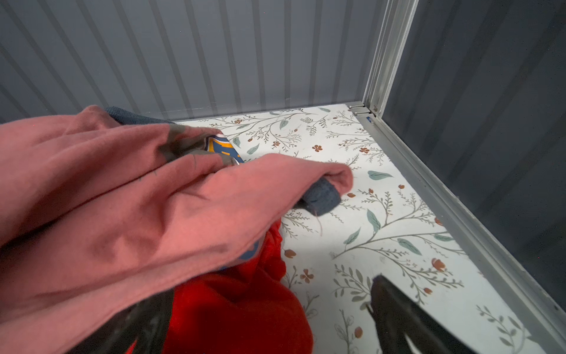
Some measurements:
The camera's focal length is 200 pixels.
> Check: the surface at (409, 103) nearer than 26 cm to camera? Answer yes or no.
no
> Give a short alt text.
Crumpled salmon and red cloth on a floral-patterned surface beside grey panels.
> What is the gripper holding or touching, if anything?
Apparently the pile of cloth
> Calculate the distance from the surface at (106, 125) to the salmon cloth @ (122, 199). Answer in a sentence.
Measured point to point, the surface at (106, 125) and the salmon cloth @ (122, 199) are 7.1 cm apart.
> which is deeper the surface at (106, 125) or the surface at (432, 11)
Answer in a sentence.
In this photo, of the surface at (106, 125) and the surface at (432, 11), the more distant one is the surface at (432, 11).
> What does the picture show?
A heap of salmon, red and dark blue fabric lies on a white surface with a floral and leaf pattern, with grey panels behind and to the right.
